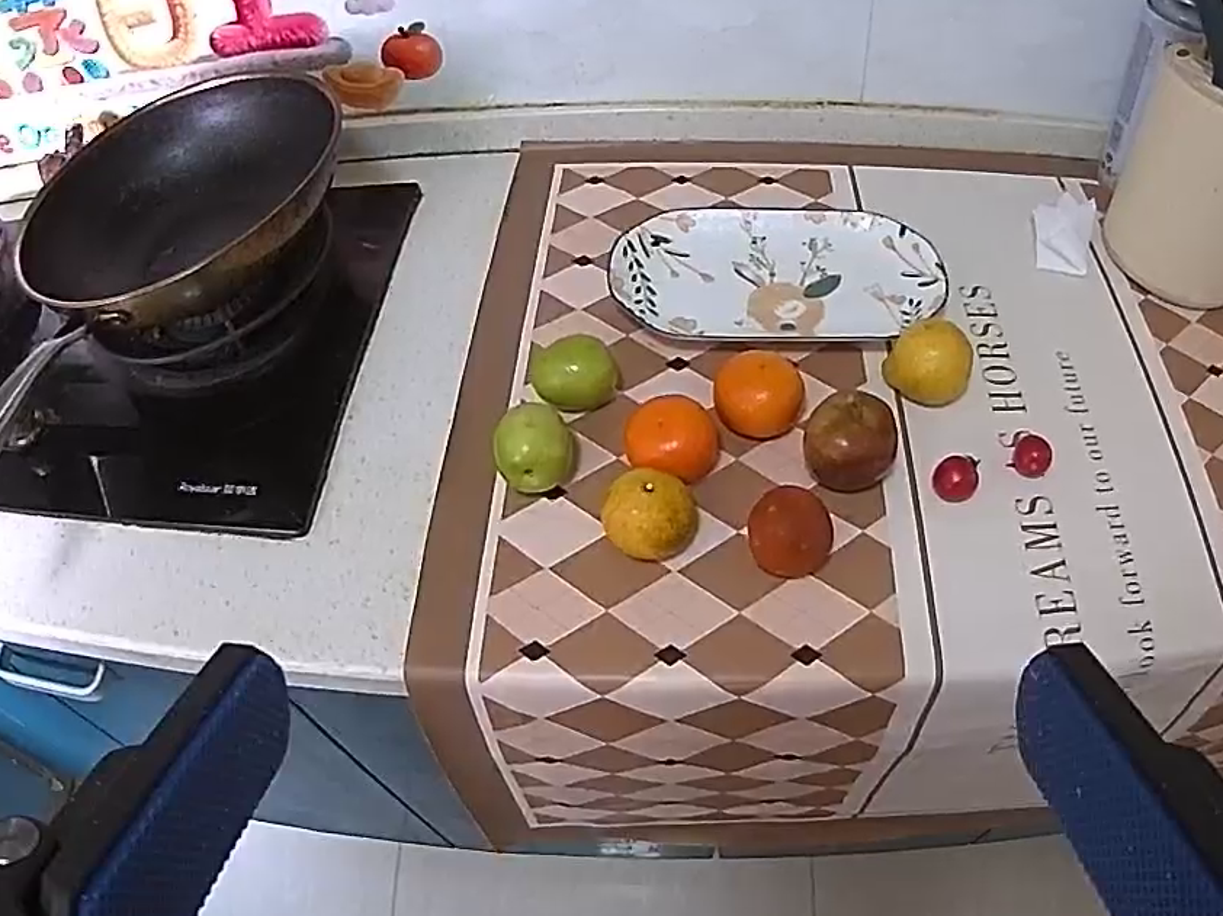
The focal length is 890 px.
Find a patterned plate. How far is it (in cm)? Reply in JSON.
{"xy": [686, 272], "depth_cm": 74.1}
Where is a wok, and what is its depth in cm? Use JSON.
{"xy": [177, 205], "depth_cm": 73.9}
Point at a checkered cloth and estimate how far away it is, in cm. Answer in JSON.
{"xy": [686, 690], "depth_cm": 51.6}
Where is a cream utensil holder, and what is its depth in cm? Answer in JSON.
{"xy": [1210, 166], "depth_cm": 61.2}
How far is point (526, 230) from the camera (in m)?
0.799
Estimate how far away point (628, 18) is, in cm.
78.7
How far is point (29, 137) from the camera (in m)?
0.861
